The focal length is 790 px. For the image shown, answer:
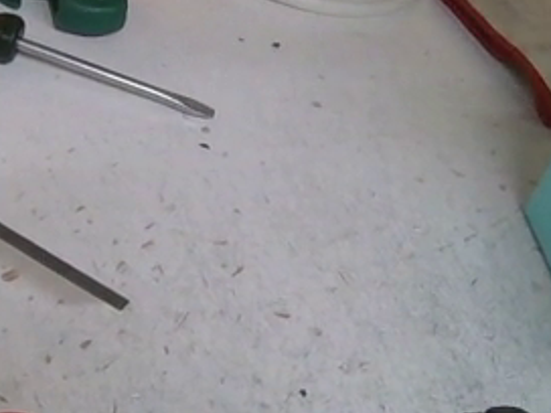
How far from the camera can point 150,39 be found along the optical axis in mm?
418

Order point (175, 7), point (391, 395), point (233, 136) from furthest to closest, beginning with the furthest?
1. point (175, 7)
2. point (233, 136)
3. point (391, 395)

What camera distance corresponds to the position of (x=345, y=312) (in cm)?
34.0

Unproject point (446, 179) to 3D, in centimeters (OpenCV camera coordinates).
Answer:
(8.5, -1.4, 41.9)

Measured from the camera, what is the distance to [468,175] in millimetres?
427

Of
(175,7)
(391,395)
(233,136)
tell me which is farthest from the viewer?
(175,7)

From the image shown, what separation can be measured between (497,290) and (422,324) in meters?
0.048

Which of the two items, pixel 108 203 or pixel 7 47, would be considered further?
pixel 7 47

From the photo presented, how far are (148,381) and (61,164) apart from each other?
4.32 inches

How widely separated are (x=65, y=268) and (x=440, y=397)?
0.156 meters

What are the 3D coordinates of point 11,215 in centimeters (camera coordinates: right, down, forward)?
(-10.8, 0.4, 31.4)

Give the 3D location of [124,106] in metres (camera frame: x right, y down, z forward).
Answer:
(-0.074, -0.049, 0.379)

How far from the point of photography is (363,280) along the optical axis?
0.357 metres

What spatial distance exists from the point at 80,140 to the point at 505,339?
20.6cm

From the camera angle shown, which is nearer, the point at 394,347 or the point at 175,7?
the point at 394,347

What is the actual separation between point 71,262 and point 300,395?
0.102m

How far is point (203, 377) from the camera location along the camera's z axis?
295 millimetres

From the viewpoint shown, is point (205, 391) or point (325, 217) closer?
point (205, 391)

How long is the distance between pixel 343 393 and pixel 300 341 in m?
0.026

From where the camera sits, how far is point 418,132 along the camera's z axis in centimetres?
43.8

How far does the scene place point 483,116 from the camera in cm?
46.5

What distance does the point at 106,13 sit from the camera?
391 mm

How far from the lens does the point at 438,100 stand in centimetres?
46.3
